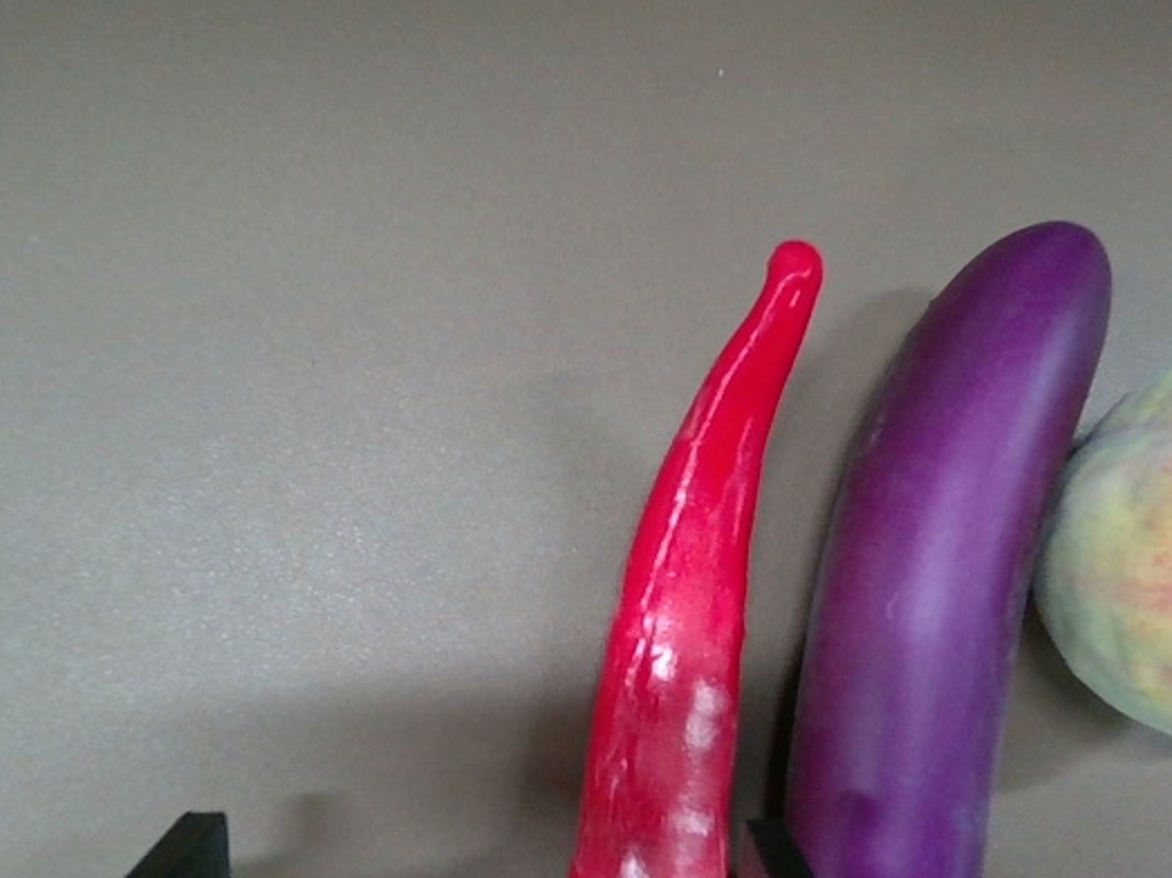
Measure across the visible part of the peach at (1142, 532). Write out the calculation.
Physical span ≈ 6.5 cm
Edges: (1142, 388), (1142, 724)
Span in the image = 724 - 388 = 336 px
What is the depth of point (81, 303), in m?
0.187
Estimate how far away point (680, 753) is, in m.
0.165
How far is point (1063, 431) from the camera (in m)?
0.169
